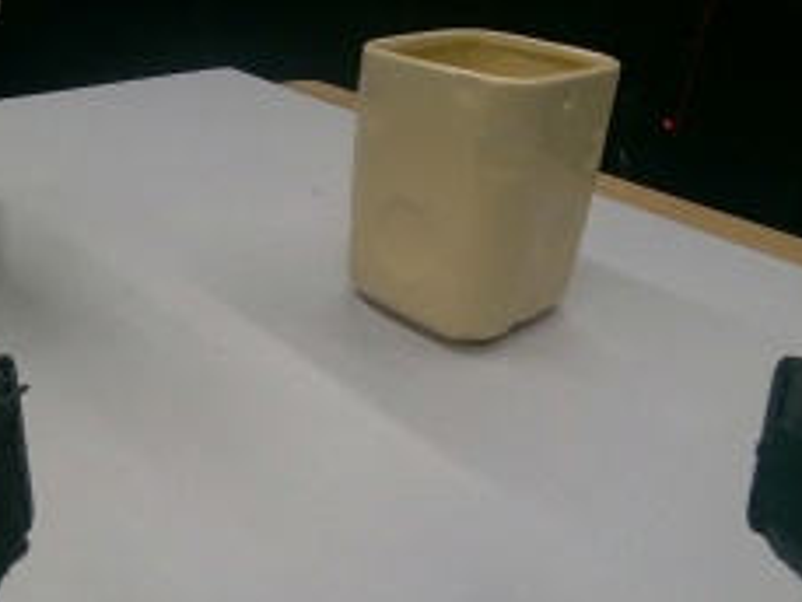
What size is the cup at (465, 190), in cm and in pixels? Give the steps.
Real size ≈ 13.5 cm
Edges: (437, 331), (497, 33)
Size in pixels = √((497 − 437)² + (331 − 33)²) = 304 px
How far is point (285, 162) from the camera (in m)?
0.51
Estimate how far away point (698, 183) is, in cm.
181.8
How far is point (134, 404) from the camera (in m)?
0.28
